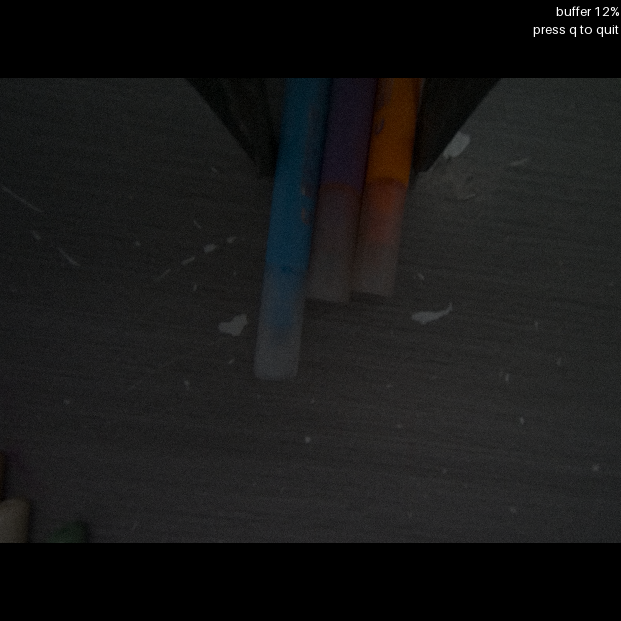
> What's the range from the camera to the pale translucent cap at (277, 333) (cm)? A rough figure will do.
9 centimetres
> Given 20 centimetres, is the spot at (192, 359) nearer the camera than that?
yes
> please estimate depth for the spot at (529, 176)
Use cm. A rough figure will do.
9 centimetres
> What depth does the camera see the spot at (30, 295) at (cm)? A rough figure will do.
11 centimetres
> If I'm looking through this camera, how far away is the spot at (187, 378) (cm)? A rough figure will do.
11 centimetres
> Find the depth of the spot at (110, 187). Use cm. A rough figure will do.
11 centimetres
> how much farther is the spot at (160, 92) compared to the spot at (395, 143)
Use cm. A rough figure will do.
2 centimetres
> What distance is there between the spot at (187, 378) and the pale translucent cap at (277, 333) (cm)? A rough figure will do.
4 centimetres
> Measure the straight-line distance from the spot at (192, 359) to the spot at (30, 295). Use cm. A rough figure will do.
6 centimetres
